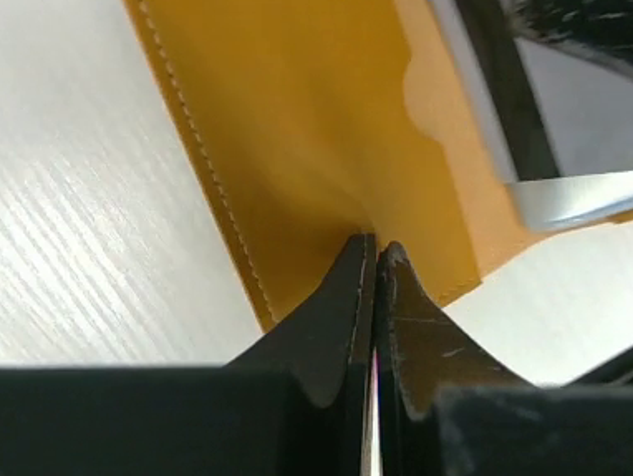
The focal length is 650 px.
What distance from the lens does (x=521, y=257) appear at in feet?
0.60

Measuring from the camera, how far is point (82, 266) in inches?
7.17

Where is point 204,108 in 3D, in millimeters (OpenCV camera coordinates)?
(-23, -27, 135)

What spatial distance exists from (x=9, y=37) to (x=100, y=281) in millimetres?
67

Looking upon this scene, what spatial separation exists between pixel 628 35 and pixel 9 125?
0.15m

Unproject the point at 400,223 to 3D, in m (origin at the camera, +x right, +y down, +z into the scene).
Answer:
(0.020, -0.004, 0.156)

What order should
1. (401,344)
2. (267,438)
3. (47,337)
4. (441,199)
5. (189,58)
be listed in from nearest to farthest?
(267,438)
(401,344)
(189,58)
(441,199)
(47,337)

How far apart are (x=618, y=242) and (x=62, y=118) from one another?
15.6 cm

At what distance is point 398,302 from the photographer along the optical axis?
104 mm

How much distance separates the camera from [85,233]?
0.587ft

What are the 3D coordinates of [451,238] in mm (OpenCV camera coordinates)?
(34, 0, 162)

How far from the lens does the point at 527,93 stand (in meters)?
0.15

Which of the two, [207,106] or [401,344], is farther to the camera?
[207,106]

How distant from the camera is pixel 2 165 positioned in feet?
0.57

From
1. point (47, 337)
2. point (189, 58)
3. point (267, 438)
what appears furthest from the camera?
point (47, 337)

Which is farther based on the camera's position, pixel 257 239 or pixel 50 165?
pixel 50 165

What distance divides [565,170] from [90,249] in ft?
0.41

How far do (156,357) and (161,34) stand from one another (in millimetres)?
97

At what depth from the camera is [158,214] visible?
17.8cm

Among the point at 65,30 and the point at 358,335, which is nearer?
the point at 358,335

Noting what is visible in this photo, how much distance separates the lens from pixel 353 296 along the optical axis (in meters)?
0.11

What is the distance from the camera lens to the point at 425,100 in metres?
0.15

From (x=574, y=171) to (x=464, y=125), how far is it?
29 mm
